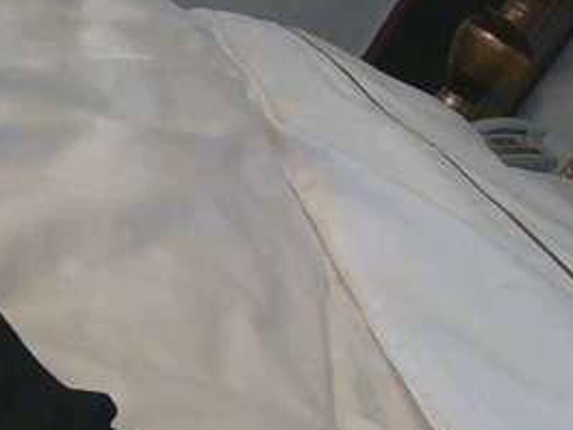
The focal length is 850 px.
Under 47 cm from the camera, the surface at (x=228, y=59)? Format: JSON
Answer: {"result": false}
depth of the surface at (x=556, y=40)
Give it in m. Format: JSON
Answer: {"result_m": 2.453}
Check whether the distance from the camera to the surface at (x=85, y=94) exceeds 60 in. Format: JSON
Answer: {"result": false}
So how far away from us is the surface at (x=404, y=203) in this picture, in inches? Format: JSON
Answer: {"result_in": 27.4}
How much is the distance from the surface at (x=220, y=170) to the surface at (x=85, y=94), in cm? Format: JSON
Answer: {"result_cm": 11.6}
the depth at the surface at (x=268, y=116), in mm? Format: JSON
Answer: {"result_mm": 925}
